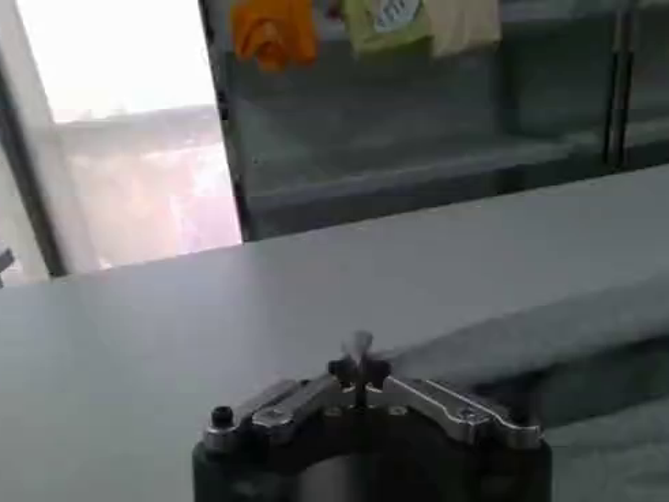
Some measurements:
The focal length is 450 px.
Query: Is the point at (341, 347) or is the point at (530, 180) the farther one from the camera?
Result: the point at (530, 180)
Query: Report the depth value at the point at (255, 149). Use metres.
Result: 1.42 m
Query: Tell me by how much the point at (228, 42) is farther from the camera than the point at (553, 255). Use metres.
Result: 0.58 m
